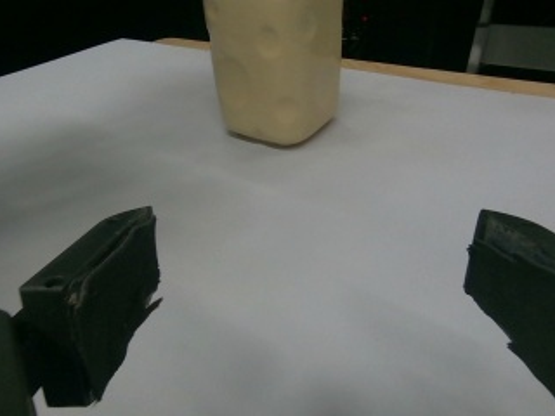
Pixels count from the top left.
Measured from the camera, the spot at <63, 84> sits behind the spot at <290, 66> by 217 mm.
The distance separating the cream holder seen at <274, 73> and the spot at <450, 364> is roughly 203 mm.
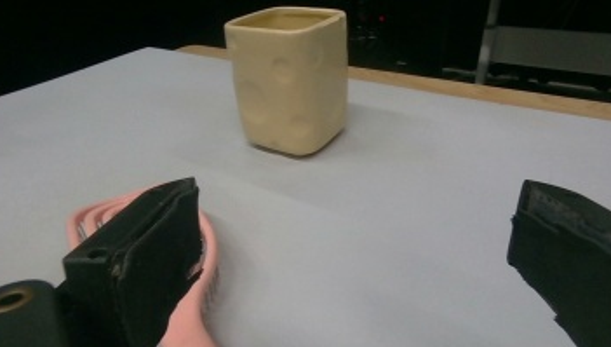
Measured from the camera, the spot at <328, 211> sits behind the spot at <96, 335> by 213 mm.
The distance separating the spot at <498, 204> and the spot at <112, 232> is roughly 265 mm.
